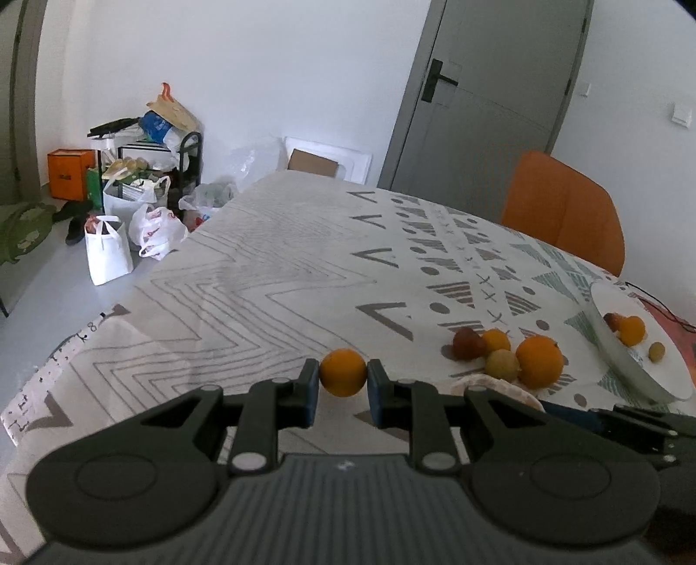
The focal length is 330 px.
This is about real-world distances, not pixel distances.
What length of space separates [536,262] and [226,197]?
1490 mm

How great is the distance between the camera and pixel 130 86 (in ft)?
4.300

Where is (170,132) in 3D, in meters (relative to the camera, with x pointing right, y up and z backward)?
(-0.880, 0.793, -1.308)

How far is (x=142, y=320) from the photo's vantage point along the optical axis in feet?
0.588

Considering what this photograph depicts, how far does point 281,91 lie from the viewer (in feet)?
4.582

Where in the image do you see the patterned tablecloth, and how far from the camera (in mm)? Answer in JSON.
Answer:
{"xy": [279, 278], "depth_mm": 248}

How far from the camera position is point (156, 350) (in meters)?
0.166

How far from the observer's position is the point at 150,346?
167 millimetres

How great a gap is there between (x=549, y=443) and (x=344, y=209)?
363 millimetres

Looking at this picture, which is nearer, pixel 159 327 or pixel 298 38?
pixel 159 327

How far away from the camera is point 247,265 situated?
0.251 meters

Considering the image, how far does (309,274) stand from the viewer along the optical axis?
0.260 metres

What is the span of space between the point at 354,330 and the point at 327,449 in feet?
0.299

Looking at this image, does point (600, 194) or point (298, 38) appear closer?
point (600, 194)

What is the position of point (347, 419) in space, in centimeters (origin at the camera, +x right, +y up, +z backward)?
(0.1, -7.0, -16.6)

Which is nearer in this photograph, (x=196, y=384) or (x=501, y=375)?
(x=196, y=384)

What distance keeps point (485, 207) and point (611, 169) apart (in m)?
0.794

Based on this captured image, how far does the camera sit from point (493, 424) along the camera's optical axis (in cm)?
7.1

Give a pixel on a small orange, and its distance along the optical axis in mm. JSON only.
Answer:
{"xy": [342, 373], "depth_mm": 140}
